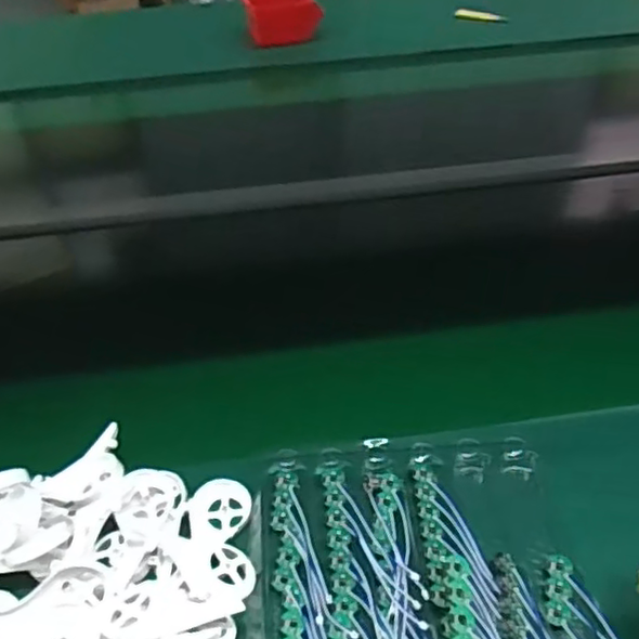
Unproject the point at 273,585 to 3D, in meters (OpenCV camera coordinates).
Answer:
(-0.032, 0.186, 0.461)

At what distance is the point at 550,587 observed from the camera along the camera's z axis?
0.457 m

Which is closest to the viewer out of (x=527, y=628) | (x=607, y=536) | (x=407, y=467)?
(x=527, y=628)

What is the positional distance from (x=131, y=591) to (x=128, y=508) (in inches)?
2.78

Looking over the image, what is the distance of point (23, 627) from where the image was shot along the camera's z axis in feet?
1.436

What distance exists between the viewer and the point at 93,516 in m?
0.487

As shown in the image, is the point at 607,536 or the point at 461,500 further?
the point at 607,536

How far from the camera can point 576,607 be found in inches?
17.40

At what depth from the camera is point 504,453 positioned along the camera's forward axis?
0.537 meters

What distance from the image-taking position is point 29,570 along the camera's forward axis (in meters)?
0.463

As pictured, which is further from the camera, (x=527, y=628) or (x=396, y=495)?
(x=396, y=495)

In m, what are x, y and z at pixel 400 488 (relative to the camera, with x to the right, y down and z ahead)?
(0.062, 0.132, 0.519)

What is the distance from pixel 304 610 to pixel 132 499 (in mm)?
160

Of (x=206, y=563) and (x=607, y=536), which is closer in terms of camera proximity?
(x=206, y=563)

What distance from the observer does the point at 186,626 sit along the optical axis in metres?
0.424

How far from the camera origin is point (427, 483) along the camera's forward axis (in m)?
0.522

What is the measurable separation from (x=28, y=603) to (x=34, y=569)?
0.025m

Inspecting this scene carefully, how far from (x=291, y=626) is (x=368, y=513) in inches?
4.05

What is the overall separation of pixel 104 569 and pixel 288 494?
0.467 ft

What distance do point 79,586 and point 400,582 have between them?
22.1 centimetres

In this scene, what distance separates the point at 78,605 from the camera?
447 mm

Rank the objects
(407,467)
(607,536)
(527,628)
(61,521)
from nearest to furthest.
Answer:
(527,628) → (61,521) → (407,467) → (607,536)

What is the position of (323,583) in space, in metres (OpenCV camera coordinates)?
(0.003, 0.181, 0.454)
